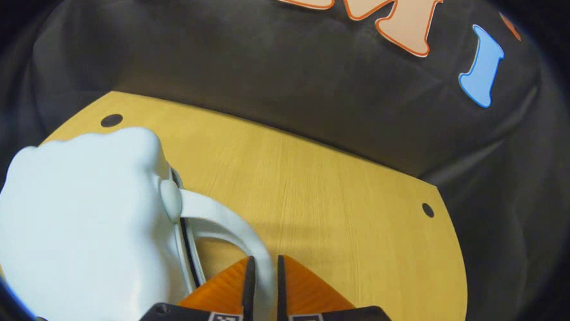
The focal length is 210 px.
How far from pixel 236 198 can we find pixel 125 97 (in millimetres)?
475

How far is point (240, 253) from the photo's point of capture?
0.247m

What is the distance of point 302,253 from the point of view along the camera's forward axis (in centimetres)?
27.9

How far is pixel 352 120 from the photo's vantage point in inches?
17.45

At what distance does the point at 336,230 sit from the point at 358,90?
313mm

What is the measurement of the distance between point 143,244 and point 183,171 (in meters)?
0.250

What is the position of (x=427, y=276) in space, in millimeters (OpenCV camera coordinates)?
(324, 276, 300)

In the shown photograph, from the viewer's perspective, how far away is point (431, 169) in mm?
521

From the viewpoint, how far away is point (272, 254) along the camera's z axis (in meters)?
0.263

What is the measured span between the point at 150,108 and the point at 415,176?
79.2cm

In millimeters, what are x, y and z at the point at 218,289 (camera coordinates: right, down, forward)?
(-35, 78, 86)

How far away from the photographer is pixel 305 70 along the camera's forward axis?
36.7cm

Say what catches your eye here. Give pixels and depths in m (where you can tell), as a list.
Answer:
- pale blue suitcase (86, 237)
- wooden table (349, 198): 0.401 m

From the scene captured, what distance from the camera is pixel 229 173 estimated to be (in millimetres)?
353

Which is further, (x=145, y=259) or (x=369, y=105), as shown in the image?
(x=369, y=105)

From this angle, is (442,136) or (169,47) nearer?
(169,47)

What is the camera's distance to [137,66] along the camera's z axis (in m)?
0.356

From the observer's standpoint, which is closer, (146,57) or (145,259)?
(145,259)
